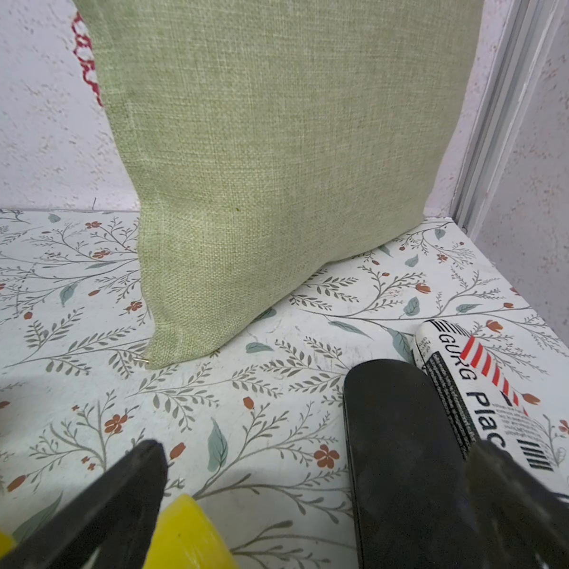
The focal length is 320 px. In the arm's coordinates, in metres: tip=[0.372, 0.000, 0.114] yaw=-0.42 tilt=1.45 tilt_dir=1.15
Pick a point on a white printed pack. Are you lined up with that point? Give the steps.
White printed pack: pixel (475, 394)
Where the gripper would land, going straight down: below the image
Error right in the image ≈ 0.105 m
Error up in the image ≈ 0.083 m
Image right, in the arm's axes = (cos(yaw), sin(yaw)) = (cos(-0.42), sin(-0.42)) = (0.913, -0.408)
Image up, in the arm's axes = (-sin(yaw), cos(yaw)) = (0.408, 0.913)
Move = error right × image right + error up × image up = 0.105 × (0.913, -0.408) + 0.083 × (0.408, 0.913) = (0.130, 0.033) m
Target = tip + move = (0.372, 0.000) + (0.130, 0.033) = (0.502, 0.033) m
Length of the move = √(0.130² + 0.033²) = 0.134 m
Lined up (within 0.02 m)? 0.134 ≥ 0.02, so no
